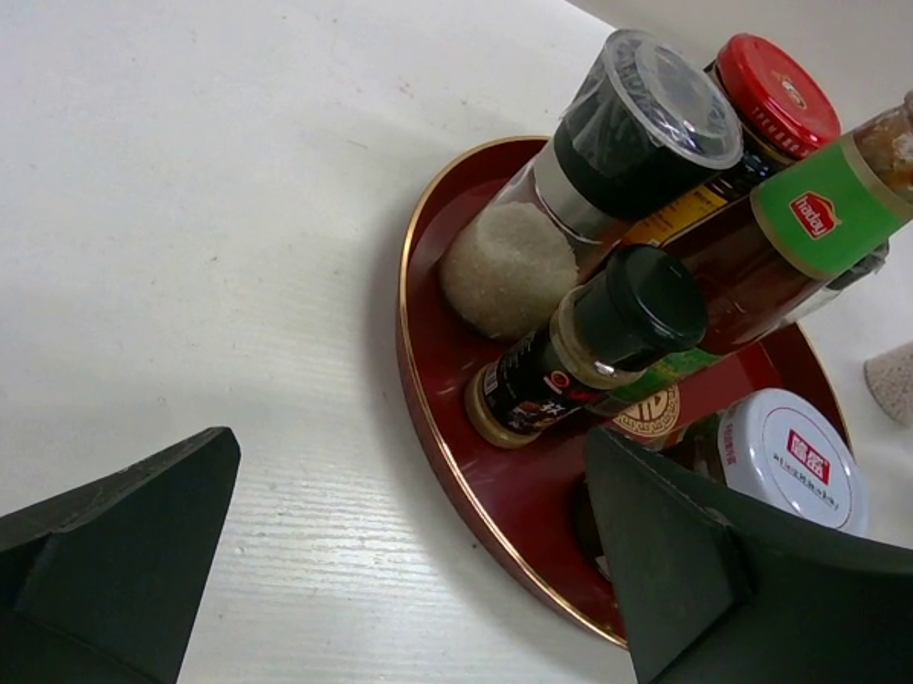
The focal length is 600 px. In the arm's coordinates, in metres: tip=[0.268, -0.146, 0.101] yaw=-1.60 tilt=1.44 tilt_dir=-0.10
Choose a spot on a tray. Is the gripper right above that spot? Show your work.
Tray: at (510, 495)
Where the gripper would land: (303, 532)
Error right in the picture ≈ 0.089 m
Error up in the picture ≈ 0.027 m
Picture right, in the arm's axes = (cos(yaw), sin(yaw)) = (cos(-1.60), sin(-1.60)) = (-0.029, -1.000)
Picture up, in the arm's axes = (-sin(yaw), cos(yaw)) = (1.000, -0.029)
Move = error right × picture right + error up × picture up = 0.089 × (-0.029, -1.000) + 0.027 × (1.000, -0.029) = (0.024, -0.090) m
New position = tip + move = (0.268, -0.146) + (0.024, -0.090) = (0.292, -0.236) m
Length of the move = √(0.024² + (-0.090)²) = 0.093 m
Lined up (within 0.02 m)? 0.093 ≥ 0.02, so no
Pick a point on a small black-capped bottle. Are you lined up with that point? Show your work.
Small black-capped bottle: at (640, 312)
Where the gripper would land: (303, 532)
Error right in the picture ≈ 0.070 m
Error up in the picture ≈ 0.050 m
Picture right, in the arm's axes = (cos(yaw), sin(yaw)) = (cos(-1.60), sin(-1.60)) = (-0.029, -1.000)
Picture up, in the arm's axes = (-sin(yaw), cos(yaw)) = (1.000, -0.029)
Move = error right × picture right + error up × picture up = 0.070 × (-0.029, -1.000) + 0.050 × (1.000, -0.029) = (0.048, -0.071) m
New position = tip + move = (0.268, -0.146) + (0.048, -0.071) = (0.316, -0.217) m
Length of the move = √(0.048² + (-0.071)²) = 0.086 m
Lined up (within 0.02 m)? 0.086 ≥ 0.02, so no
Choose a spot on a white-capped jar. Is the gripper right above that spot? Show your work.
White-capped jar: at (768, 446)
Where the gripper would land: (303, 532)
Error right in the picture ≈ 0.129 m
Error up in the picture ≈ 0.020 m
Picture right, in the arm's axes = (cos(yaw), sin(yaw)) = (cos(-1.60), sin(-1.60)) = (-0.029, -1.000)
Picture up, in the arm's axes = (-sin(yaw), cos(yaw)) = (1.000, -0.029)
Move = error right × picture right + error up × picture up = 0.129 × (-0.029, -1.000) + 0.020 × (1.000, -0.029) = (0.016, -0.130) m
New position = tip + move = (0.268, -0.146) + (0.016, -0.130) = (0.284, -0.276) m
Length of the move = √(0.016² + (-0.130)²) = 0.131 m
Lined up (within 0.02 m)? 0.131 ≥ 0.02, so no
